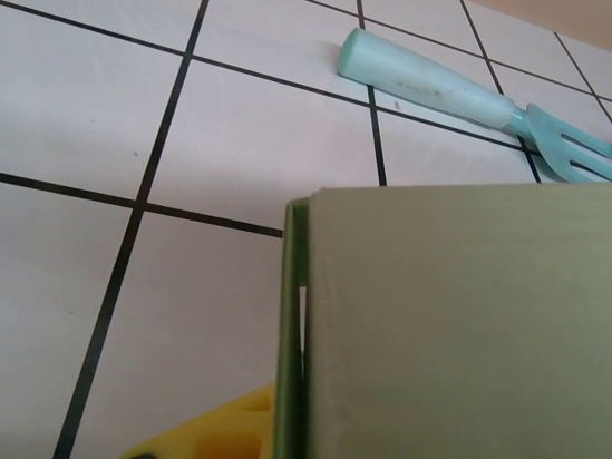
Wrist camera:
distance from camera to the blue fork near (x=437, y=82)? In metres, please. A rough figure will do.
0.24
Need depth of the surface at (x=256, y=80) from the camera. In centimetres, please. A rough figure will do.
22
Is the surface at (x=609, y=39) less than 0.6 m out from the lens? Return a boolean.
True
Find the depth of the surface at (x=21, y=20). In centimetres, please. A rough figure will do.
20
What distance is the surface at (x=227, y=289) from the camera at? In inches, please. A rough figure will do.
6
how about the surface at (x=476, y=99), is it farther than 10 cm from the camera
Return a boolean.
True
